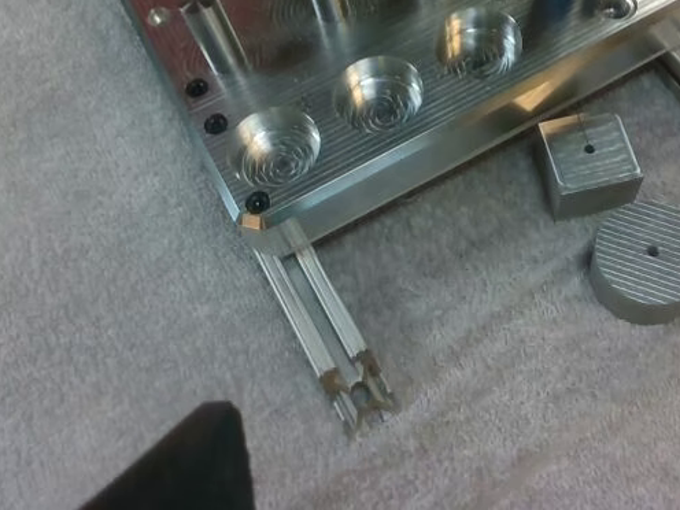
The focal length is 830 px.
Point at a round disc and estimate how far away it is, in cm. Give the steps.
Pixel: (649, 262)
Edges: (649, 202), (649, 324)
Apparent size = 324 - 202 = 122 px
True size ~ 5.4 cm
Depth = focal length * true size / apparent size = 830 * 5.4 / 122 = 36.7 cm
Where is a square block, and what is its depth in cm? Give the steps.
Pixel: (587, 163)
Edges: (578, 116), (601, 212)
Apparent size = sqrt((601 - 578)**2 + (212 - 116)**2) = 99 px
True size ~ 4.7 cm
Depth = focal length * true size / apparent size = 830 * 4.7 / 99 = 39.4 cm
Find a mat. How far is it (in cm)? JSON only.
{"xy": [107, 303], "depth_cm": 40.1}
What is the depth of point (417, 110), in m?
0.374
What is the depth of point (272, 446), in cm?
36.5
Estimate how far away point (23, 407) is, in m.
0.380
